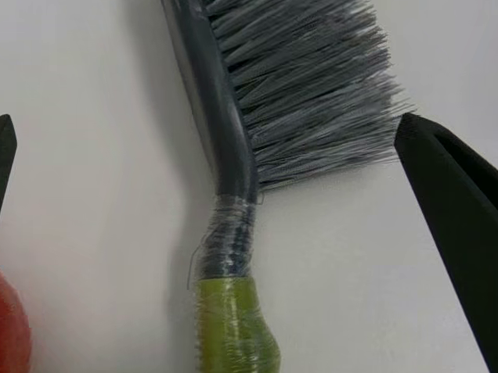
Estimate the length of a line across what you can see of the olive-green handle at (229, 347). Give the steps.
Actual size ≈ 2.6 cm
Edge pixels: (200, 349), (277, 345)
Apparent size = √((277 - 200)² + (349 - 345)²) = 77 px
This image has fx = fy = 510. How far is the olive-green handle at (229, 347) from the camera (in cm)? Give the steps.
Distance = focal length × actual size / apparent size = 510 × 2.6 / 77 = 17.2 cm
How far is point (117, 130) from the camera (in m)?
0.24
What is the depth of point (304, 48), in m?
0.19
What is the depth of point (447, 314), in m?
0.19
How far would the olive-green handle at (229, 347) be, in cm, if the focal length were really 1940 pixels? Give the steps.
Distance = focal length × actual size / apparent size = 1940 × 2.6 / 77 = 65.5 cm
